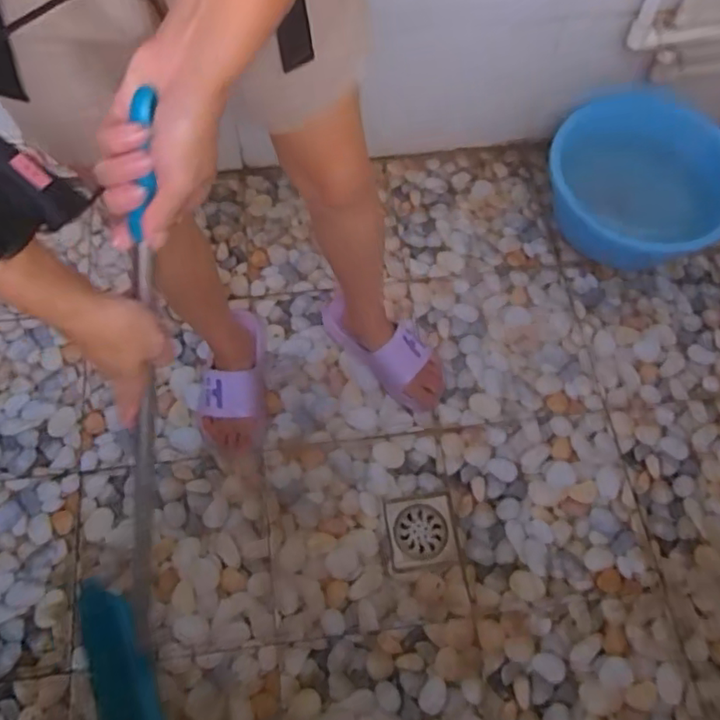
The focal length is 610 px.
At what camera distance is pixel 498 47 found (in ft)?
4.041

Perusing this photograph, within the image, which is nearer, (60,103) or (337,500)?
(60,103)

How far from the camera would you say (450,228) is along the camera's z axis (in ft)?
4.151

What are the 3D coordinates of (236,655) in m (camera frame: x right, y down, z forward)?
(-0.185, 0.442, 0.905)

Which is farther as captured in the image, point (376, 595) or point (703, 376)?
point (703, 376)

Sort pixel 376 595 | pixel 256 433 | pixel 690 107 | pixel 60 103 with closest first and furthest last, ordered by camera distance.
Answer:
pixel 60 103, pixel 376 595, pixel 256 433, pixel 690 107

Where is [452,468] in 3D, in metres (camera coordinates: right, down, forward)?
(0.157, 0.185, 1.039)

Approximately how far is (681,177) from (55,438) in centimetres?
123.8

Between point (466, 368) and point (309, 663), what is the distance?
22.04 inches

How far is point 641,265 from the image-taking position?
1227 millimetres

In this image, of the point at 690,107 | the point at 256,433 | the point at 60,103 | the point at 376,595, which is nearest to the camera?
the point at 60,103

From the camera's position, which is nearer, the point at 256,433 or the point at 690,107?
the point at 256,433

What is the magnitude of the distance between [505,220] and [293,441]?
0.637 m

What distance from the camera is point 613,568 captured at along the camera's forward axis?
0.974 meters

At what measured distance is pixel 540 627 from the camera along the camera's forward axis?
92.9 centimetres

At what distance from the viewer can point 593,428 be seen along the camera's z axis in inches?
42.32

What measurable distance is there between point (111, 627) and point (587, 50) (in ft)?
4.210

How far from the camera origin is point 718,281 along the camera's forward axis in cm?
120.5

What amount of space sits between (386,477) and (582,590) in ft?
1.157

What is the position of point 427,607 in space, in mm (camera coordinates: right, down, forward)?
(104, 386, 945)

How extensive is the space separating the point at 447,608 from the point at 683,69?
107.0cm

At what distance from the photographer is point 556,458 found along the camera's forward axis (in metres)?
1.046

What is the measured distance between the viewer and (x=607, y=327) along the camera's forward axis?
1.169m
